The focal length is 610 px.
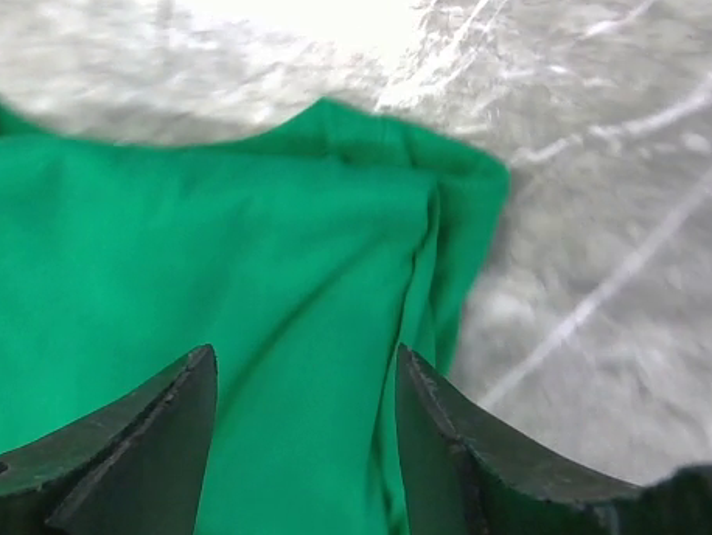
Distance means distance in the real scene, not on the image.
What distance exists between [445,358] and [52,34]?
0.685 feet

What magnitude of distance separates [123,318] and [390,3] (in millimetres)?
167

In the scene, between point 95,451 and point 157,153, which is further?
point 157,153

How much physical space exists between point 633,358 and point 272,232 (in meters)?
0.143

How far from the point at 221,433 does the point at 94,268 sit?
0.090 metres

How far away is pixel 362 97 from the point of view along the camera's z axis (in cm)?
22.8

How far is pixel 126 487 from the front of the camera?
0.269ft

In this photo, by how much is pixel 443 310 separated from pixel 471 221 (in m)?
0.034

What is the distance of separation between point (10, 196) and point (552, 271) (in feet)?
0.724

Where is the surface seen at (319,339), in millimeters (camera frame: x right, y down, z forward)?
(-15, 29, 241)

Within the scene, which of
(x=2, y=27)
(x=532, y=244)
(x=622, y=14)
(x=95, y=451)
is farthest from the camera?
(x=2, y=27)

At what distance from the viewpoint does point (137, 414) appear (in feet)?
0.317

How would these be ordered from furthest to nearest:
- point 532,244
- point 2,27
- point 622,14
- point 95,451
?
point 2,27, point 532,244, point 622,14, point 95,451

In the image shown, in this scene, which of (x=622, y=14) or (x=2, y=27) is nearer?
(x=622, y=14)

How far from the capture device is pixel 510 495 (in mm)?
61

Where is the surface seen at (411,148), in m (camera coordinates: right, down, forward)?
(0.020, -0.043, 0.225)

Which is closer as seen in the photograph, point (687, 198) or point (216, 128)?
point (687, 198)

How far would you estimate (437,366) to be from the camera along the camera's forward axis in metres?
0.245

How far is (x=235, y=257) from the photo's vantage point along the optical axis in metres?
0.238

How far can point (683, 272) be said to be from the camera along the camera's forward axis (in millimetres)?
220

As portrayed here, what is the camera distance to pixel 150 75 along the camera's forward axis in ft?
0.799

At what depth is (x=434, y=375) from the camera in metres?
0.122

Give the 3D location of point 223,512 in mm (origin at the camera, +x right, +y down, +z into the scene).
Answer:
(-62, 113, 276)
